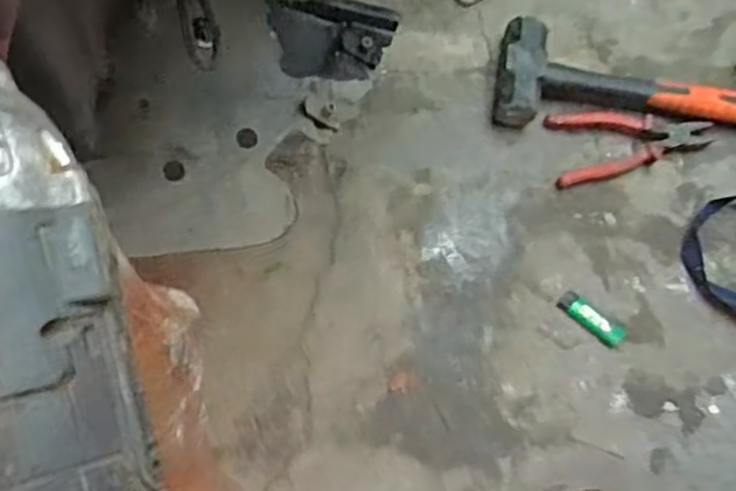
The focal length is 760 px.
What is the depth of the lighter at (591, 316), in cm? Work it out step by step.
Edges: (560, 297), (623, 343)
Real size across the line of sight ≈ 9.1 cm
Size in the image = √((623 - 560)² + (343 - 297)²) = 78 px
Depth = focal length · real size / size in the image = 760 · 9.1 / 78 = 88.7 cm
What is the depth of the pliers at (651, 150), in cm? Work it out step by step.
Edges: (561, 175), (706, 146)
Real size across the line of sight ≈ 18.1 cm
Size in the image = √((706 - 561)² + (175 - 146)²) = 148 px
Depth = focal length · real size / size in the image = 760 · 18.1 / 148 = 92.9 cm
